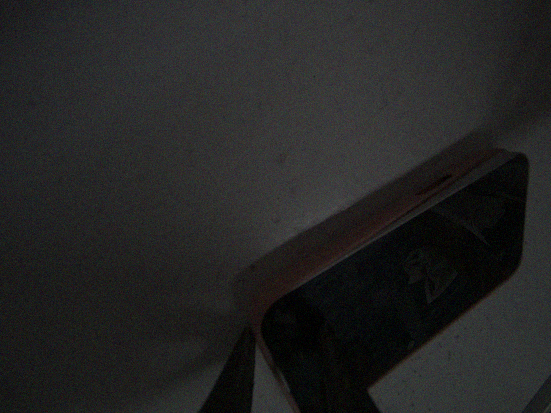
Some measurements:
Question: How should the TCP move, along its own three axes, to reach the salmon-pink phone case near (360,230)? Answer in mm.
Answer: 31 right; 37 up; 16 forward

